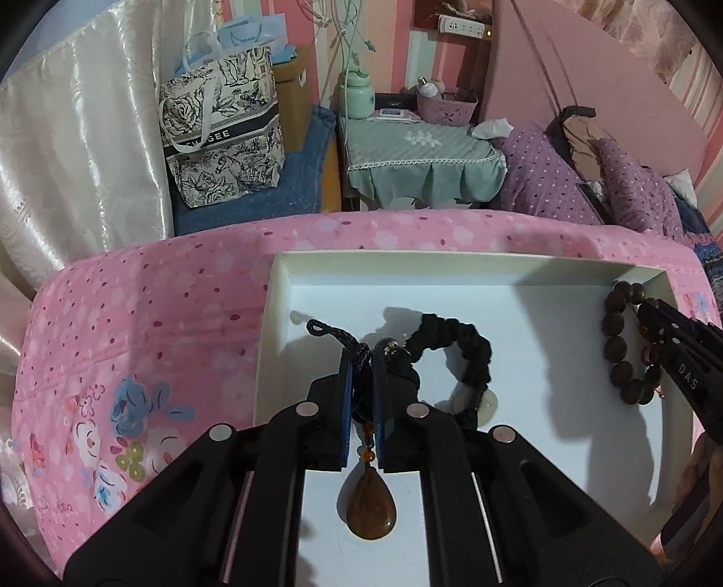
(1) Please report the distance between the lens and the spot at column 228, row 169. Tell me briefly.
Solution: It's about 20.4 inches away.
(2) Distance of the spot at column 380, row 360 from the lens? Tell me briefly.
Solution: Depth: 4.2 inches.
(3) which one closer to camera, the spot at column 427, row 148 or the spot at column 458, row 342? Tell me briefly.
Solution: The spot at column 458, row 342, it seems.
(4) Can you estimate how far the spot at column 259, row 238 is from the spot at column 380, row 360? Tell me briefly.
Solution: About 4.7 inches.
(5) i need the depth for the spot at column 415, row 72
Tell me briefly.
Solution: Approximately 27.9 inches.
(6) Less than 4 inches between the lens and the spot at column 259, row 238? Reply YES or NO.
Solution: NO
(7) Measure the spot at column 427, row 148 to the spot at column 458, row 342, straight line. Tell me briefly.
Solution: Around 28.2 inches, point to point.
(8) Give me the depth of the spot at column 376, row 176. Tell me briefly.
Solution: That's 26.8 inches.
